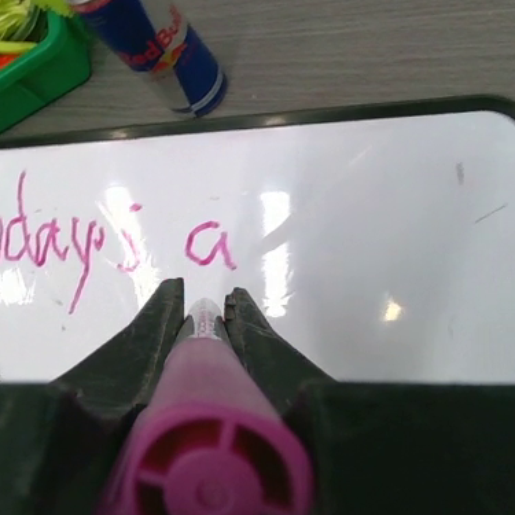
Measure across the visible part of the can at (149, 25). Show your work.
Actual size ≈ 4.7 cm
Edge pixels: (115, 51), (175, 7)
Size in pixels = √((175 - 115)² + (51 - 7)²) = 74 px
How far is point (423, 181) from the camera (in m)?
0.192
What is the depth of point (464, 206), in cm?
18.9
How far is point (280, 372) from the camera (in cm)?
8.6
